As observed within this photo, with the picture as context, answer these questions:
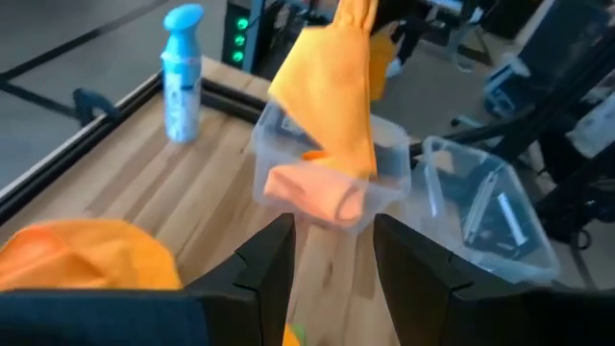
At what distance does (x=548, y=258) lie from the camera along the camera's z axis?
0.452 m

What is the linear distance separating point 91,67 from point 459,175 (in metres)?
2.308

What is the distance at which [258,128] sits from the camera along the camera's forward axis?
1.544 ft

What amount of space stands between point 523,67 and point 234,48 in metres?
1.935

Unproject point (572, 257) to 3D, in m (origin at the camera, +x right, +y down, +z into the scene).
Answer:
(1.809, 0.560, 2.120)

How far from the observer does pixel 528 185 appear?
2.567 meters

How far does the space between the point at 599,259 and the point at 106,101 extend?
299.5 centimetres

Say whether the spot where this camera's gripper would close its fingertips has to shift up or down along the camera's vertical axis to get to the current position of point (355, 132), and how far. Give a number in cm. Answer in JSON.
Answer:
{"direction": "up", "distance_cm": 6.6}

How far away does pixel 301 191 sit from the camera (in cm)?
52.9

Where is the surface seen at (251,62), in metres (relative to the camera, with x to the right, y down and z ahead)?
(-0.350, -0.677, 1.865)

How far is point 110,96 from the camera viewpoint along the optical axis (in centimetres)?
187.0

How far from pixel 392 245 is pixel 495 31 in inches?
195.25

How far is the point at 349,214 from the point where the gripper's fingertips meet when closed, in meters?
0.442

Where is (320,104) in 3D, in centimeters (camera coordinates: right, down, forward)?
(1.1, -7.4, 32.3)

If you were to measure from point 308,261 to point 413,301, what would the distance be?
455 mm

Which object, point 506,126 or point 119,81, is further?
point 119,81

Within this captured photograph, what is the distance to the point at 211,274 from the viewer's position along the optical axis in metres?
0.064

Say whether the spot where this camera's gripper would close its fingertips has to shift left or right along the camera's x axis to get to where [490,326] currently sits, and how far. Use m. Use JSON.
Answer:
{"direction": "right", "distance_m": 0.019}

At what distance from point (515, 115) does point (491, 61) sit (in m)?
3.836

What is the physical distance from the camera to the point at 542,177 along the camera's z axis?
2662mm

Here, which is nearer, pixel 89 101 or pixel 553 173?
pixel 89 101

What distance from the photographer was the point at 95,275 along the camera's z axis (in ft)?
1.200

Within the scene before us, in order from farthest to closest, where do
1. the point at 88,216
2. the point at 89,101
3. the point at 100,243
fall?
the point at 89,101 > the point at 88,216 > the point at 100,243

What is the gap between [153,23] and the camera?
2.586 meters

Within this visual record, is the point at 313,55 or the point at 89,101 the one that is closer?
the point at 313,55

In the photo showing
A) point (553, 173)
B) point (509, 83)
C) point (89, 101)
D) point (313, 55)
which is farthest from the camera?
point (553, 173)

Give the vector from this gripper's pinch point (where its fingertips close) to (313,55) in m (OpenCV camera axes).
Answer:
(-0.006, -0.141, 0.204)
